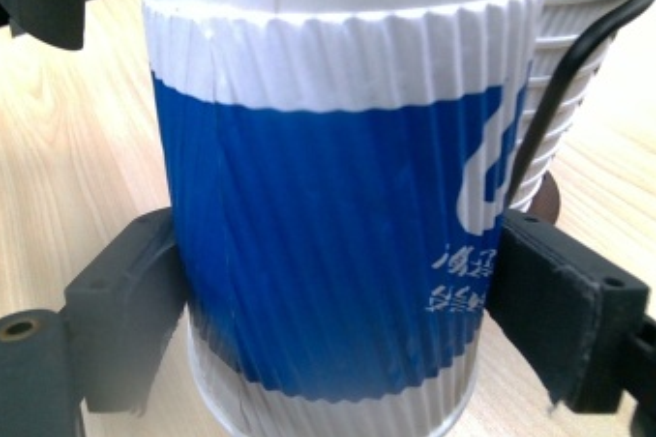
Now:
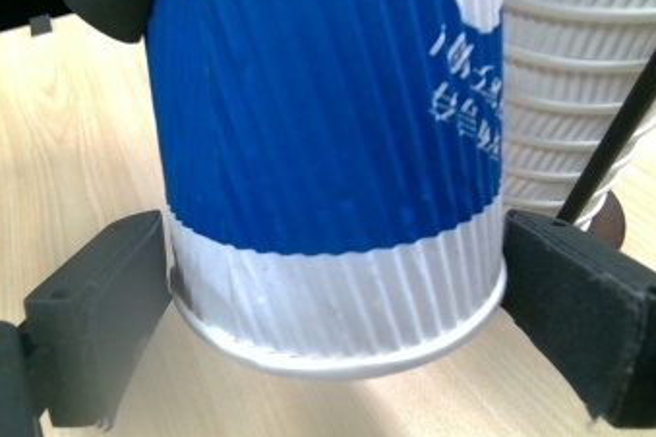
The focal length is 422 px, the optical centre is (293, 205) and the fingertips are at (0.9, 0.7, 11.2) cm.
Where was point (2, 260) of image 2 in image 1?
[10, 259]
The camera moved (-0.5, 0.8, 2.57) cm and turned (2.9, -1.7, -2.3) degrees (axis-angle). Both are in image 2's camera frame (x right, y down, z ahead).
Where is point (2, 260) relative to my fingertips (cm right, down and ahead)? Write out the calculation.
Same point in image 1: (10, 259)
Lens distortion: small
Corrected for the turn = (10, 259) rotated by (-2.9, 1.7, 2.3) degrees = (24, 269)
Shift in x = 24 - 2 = 22 px
Pixels from centre = 24 - 293 = -269 px
Depth = (focal length * move right - pixels from centre * move ahead) / shift = (422 * (-0.5) - (-269) * 2.57) / 22 = (-211 - (-691.33)) / 22 = 480.33 / 22 = 21.8 cm
Right of the camera ~ -15.2 cm
Down from the camera ~ 2.8 cm
From the fingertips = (right, down, depth) - fingertips = (-15.2, 2.8, 21.8) - (0.9, 0.7, 11.2) = (-16.1, 2.1, 10.6) cm
Would closing now pinch that exact spot? no
